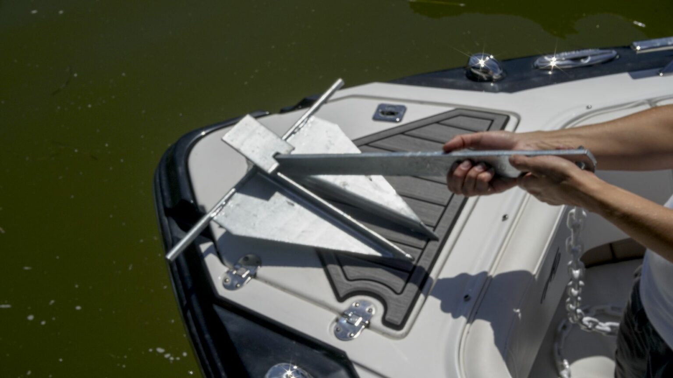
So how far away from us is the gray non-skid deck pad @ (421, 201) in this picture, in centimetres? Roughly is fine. 172
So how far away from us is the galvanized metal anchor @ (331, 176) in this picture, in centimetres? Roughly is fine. 168
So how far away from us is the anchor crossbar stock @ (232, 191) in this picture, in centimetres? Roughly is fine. 168
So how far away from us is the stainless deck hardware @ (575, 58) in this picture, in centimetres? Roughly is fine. 197
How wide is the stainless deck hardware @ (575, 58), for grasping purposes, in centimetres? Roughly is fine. 3
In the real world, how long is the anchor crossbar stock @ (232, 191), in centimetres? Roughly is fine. 47
